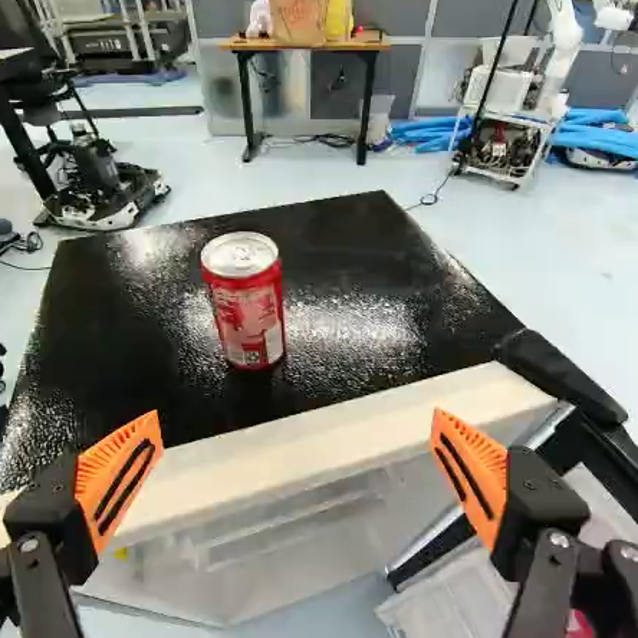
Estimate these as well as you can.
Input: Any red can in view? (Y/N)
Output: Y
